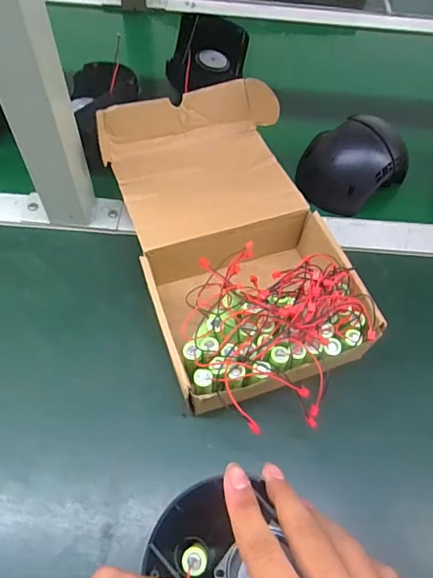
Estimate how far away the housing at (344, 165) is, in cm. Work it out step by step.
Edge pixels: (304, 196), (398, 132)
Real size ~ 12.6 cm
Size in the image = sqrt((398 - 304)**2 + (196 - 132)**2) = 114 px
Focal length ~ 440 px
Distance = focal length * real size / size in the image = 440 * 12.6 / 114 = 48.6 cm
